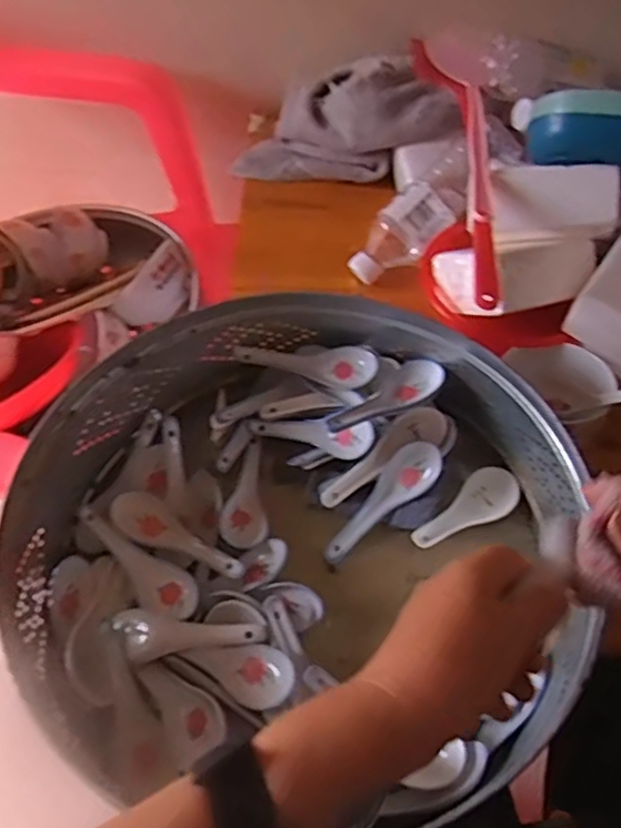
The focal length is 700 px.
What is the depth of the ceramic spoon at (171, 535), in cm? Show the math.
Edge pixels: (113, 499), (238, 577)
Real size across the view ≈ 11.7 cm
Size in pixels = √((238 − 113)² + (577 − 499)²) = 147 px
Distance from the camera = focal length × real size / size in pixels = 700 × 11.7 / 147 = 55.7 cm
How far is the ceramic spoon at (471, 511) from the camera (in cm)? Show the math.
Edge pixels: (424, 549), (504, 469)
Real size across the view ≈ 9.6 cm
Size in pixels = √((504 − 424)² + (549 − 469)²) = 113 px
Distance from the camera = focal length × real size / size in pixels = 700 × 9.6 / 113 = 59.5 cm
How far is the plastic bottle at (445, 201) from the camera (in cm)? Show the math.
Edge pixels: (348, 268), (499, 120)
Real size across the view ≈ 22.2 cm
Size in pixels = √((499 − 348)² + (268 − 120)²) = 211 px
Distance from the camera = focal length × real size / size in pixels = 700 × 22.2 / 211 = 73.6 cm
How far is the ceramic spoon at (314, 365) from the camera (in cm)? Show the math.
Edge pixels: (235, 358), (378, 358)
Real size across the view ≈ 12.8 cm
Size in pixels = 378 − 235 = 143 px
Distance from the camera = focal length × real size / size in pixels = 700 × 12.8 / 143 = 62.7 cm
